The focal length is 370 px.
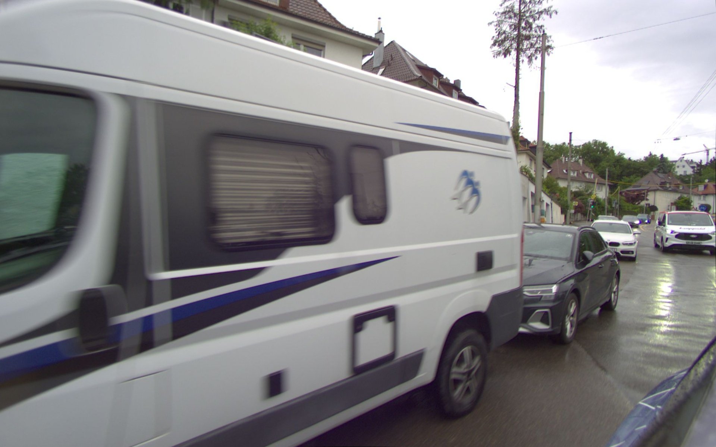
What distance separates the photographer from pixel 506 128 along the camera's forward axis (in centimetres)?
340

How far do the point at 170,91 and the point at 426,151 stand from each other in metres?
1.67

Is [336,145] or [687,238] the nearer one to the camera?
[336,145]

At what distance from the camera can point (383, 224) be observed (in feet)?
7.11

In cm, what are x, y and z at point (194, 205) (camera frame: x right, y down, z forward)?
(-67, -6, 156)

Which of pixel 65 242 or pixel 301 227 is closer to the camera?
pixel 65 242

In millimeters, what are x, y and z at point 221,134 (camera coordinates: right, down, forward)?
(-580, -361, 1634)

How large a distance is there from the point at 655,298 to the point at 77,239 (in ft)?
30.8

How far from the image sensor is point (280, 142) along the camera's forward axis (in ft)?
5.84

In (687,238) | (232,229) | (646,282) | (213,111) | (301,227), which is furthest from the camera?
(687,238)

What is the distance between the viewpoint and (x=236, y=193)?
1770 millimetres

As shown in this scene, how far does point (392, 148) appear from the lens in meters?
2.43

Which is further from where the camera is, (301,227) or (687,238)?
(687,238)

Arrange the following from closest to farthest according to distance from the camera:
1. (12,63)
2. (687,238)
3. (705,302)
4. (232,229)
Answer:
1. (12,63)
2. (232,229)
3. (705,302)
4. (687,238)

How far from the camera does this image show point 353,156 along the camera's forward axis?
234cm

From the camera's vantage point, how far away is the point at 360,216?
7.12 feet

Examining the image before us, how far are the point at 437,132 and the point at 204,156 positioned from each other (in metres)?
1.71

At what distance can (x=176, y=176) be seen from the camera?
55.9 inches

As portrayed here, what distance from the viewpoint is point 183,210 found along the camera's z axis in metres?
1.53

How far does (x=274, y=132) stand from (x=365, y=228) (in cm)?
69

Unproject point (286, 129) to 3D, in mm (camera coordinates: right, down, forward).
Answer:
(-324, -423, 1812)

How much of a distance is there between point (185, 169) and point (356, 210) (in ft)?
2.84

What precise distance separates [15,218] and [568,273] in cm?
522
